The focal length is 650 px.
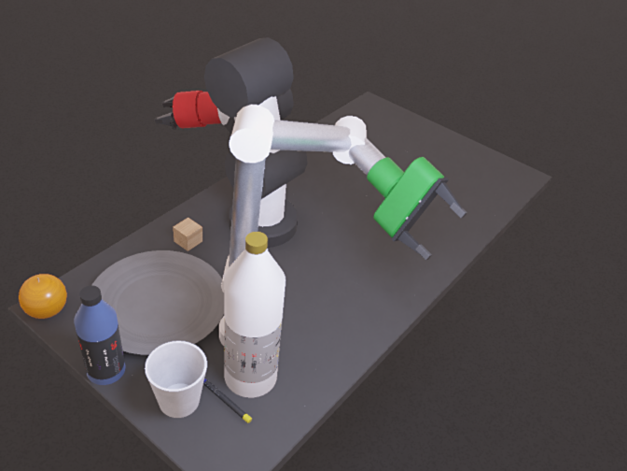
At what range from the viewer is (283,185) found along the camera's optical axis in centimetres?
124.9

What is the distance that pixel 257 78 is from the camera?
1114mm

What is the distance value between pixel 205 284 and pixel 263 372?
0.263 meters

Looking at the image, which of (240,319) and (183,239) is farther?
(183,239)

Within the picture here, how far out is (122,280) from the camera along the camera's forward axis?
1201 millimetres

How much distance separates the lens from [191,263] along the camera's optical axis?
48.96 inches

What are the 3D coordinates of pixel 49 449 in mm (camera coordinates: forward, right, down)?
(1720, -710, 577)

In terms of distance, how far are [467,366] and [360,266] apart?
3.037 ft

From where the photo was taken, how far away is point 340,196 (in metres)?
1.460

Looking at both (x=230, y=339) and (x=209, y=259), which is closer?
(x=230, y=339)

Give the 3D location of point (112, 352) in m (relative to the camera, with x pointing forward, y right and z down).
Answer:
(1.002, -0.314, 0.183)

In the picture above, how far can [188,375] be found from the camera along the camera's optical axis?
104.0 centimetres

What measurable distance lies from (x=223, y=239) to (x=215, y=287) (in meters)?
0.148

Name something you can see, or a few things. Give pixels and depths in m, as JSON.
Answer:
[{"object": "bottle", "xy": [99, 337], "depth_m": 0.964}, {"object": "cup", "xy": [176, 374], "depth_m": 1.041}, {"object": "cube", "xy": [188, 234], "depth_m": 1.265}, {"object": "plate", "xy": [162, 299], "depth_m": 1.183}]

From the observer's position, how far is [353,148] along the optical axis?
1017 mm

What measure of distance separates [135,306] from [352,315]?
1.301ft

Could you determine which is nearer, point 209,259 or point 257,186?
point 257,186

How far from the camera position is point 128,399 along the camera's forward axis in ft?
3.369
